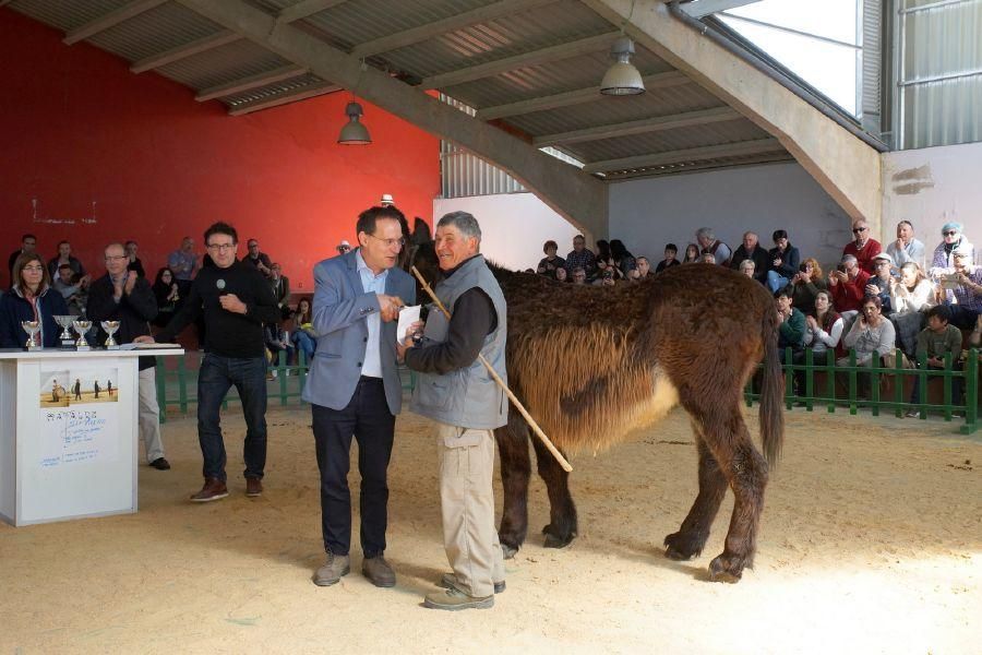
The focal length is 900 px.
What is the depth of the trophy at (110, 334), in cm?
616.8
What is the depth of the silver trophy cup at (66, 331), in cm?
619.9
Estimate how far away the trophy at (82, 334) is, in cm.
606.2
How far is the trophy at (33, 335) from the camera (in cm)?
593.8
